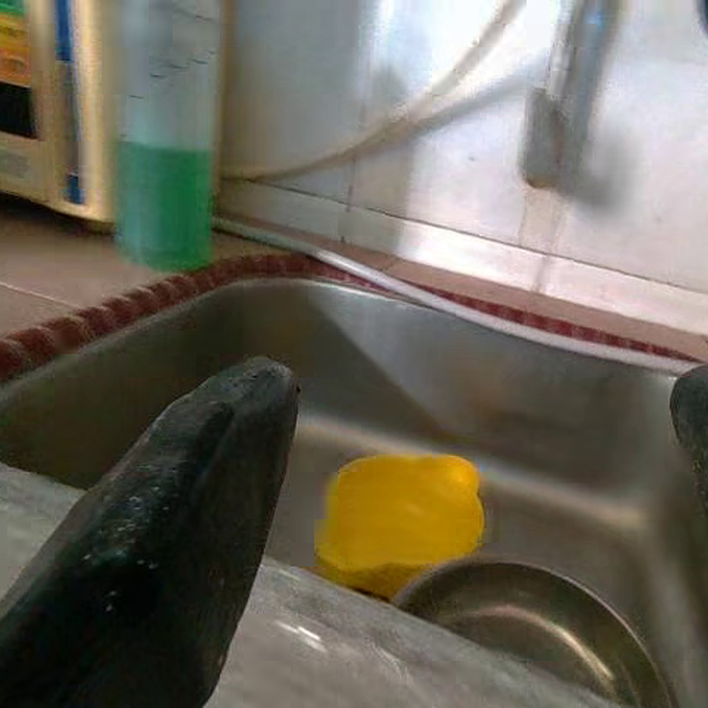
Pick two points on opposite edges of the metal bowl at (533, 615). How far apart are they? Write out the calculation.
Real size ≈ 14.0 cm
Edge pixels: (432, 571), (659, 670)
Size in the image = √((659 - 432)² + (670 - 571)²) = 248 px
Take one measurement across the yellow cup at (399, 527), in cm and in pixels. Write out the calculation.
Real size ≈ 10.8 cm
Edge pixels: (316, 527), (484, 527)
Size in the image = 484 - 316 = 168 px
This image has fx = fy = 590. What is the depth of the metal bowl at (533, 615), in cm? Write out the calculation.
Depth = focal length · real size / size in the image = 590 · 14.0 / 248 = 33.3 cm
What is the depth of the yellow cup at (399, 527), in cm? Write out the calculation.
Depth = focal length · real size / size in the image = 590 · 10.8 / 168 = 37.9 cm
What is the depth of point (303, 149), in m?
0.526
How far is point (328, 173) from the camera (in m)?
0.529
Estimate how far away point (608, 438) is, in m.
0.462
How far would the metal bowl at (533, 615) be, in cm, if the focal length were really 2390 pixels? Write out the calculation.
Depth = focal length · real size / size in the image = 2390 · 14.0 / 248 = 134.9 cm
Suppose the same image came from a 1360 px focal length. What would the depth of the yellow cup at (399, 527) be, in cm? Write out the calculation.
Depth = focal length · real size / size in the image = 1360 · 10.8 / 168 = 87.4 cm
